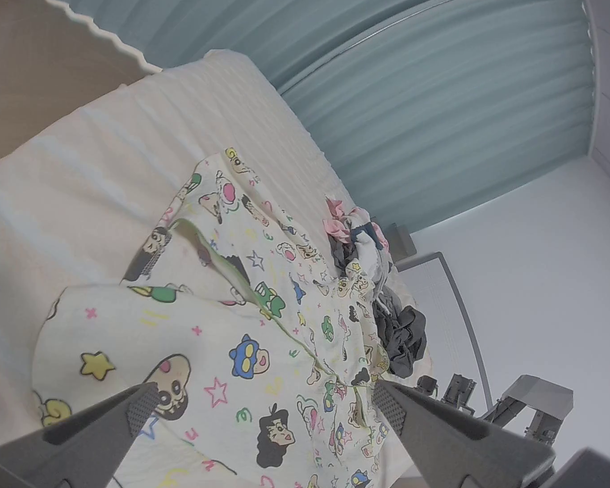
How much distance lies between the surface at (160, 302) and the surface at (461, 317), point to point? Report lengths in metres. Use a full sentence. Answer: The real-world distance between the surface at (160, 302) and the surface at (461, 317) is approximately 1.971 metres.
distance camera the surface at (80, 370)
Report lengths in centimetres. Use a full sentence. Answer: The surface at (80, 370) lies at roughly 8.5 centimetres from the camera.
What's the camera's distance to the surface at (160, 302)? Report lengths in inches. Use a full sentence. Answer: Along the camera's viewing axis, the surface at (160, 302) is 5.4 inches out.
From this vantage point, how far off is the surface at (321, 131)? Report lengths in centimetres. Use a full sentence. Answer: The depth of the surface at (321, 131) is 140.7 centimetres.
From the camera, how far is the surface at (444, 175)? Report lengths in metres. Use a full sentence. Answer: Relative to the camera, the surface at (444, 175) sits at a depth of 1.714 metres.
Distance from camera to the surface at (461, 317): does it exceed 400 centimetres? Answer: no
